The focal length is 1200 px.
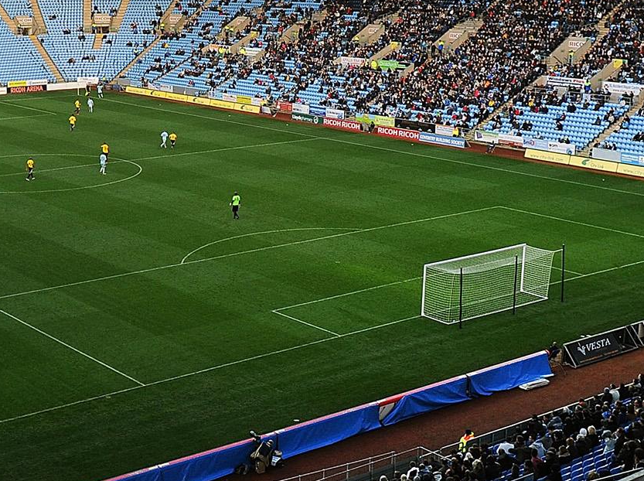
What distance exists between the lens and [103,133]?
61.3 meters

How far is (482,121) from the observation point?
61.3m

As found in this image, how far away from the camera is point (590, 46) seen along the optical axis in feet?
211

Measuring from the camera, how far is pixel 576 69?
205 feet

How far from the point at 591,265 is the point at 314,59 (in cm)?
4126

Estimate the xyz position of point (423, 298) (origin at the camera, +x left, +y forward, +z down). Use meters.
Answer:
(-2.62, 32.31, 1.53)

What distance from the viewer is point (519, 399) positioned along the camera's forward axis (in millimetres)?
27075

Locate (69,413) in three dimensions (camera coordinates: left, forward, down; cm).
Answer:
(530, 2476, 364)

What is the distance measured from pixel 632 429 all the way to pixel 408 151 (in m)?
38.9

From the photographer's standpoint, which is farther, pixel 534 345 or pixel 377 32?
pixel 377 32

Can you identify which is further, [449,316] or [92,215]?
[92,215]

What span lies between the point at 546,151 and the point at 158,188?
19183mm

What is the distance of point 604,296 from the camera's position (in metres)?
33.9

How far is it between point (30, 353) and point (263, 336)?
18.9 feet

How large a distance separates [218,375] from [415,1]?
5458cm

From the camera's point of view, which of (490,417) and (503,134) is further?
(503,134)

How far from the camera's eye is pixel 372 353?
28.9 m

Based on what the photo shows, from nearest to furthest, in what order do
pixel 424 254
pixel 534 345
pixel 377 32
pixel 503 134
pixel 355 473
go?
pixel 355 473
pixel 534 345
pixel 424 254
pixel 503 134
pixel 377 32

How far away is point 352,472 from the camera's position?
75.6 feet

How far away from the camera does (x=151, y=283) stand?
33.9 metres

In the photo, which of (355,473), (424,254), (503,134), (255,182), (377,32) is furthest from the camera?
(377,32)

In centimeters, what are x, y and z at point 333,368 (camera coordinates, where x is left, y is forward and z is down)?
(-23, 2778, 293)

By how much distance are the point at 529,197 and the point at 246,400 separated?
76.9ft
